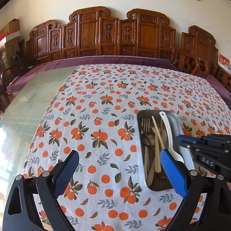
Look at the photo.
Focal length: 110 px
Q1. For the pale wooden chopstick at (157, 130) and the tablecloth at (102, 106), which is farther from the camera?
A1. tablecloth

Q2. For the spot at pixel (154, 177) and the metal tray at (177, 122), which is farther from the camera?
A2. metal tray at (177, 122)

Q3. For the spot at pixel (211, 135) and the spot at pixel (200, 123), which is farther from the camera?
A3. spot at pixel (200, 123)

